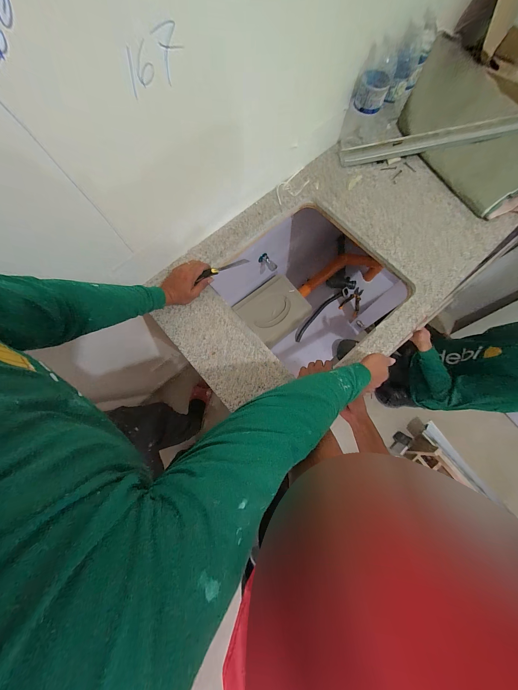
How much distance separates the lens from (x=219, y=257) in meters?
0.69

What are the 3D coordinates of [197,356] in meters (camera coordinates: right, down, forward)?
(-0.160, 0.030, 0.613)

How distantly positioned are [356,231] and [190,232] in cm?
48.1

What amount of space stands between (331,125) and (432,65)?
48.9 centimetres

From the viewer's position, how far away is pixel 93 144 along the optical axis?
0.38 meters

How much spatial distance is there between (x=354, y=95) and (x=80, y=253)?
2.661 feet

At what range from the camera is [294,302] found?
1140mm

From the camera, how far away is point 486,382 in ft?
2.46

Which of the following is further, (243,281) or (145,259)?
(243,281)

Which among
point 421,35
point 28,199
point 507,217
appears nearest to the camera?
point 28,199

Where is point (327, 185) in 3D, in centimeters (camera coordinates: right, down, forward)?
(21.1, -49.2, 72.6)

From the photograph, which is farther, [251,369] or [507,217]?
[507,217]

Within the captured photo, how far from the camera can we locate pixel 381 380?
553mm

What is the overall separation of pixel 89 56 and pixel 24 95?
99mm

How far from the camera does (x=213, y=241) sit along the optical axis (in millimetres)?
700

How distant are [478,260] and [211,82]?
79.0cm

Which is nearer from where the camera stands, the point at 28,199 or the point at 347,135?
the point at 28,199

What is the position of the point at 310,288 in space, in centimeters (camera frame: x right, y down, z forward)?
(26.6, -29.4, 122.6)

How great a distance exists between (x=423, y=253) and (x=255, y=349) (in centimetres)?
55.2

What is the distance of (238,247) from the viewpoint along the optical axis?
0.69m

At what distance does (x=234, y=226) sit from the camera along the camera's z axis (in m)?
0.71

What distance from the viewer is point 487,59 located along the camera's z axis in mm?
707

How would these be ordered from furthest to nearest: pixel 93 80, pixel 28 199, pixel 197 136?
1. pixel 197 136
2. pixel 28 199
3. pixel 93 80
